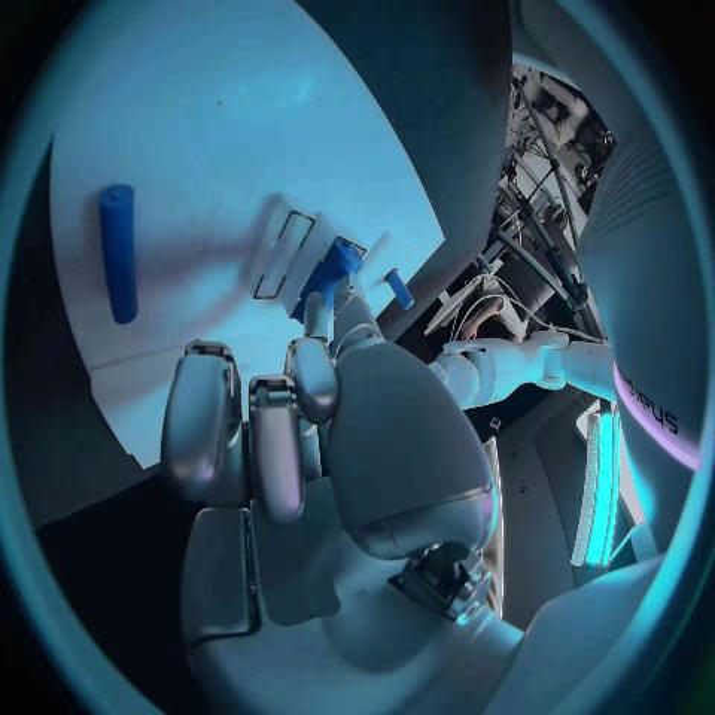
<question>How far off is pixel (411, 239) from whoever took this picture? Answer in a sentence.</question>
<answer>I'd estimate 21.9 cm.</answer>
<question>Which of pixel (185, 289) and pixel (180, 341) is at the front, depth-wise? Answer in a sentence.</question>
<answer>The closer one is pixel (185, 289).</answer>
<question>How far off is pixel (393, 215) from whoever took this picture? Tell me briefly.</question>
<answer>Approximately 16.3 cm.</answer>
